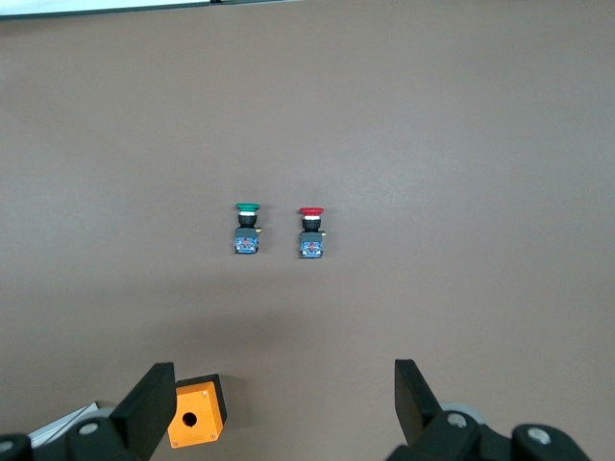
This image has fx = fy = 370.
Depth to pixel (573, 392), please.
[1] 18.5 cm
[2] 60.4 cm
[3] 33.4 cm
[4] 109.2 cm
2
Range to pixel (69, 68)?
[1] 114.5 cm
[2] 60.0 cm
2
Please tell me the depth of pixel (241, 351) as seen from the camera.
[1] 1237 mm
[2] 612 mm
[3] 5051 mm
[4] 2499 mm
2
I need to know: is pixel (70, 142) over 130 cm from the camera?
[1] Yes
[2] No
2
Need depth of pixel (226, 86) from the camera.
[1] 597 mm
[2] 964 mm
1
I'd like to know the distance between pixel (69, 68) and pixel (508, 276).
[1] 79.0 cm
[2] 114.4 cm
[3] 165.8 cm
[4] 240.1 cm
1
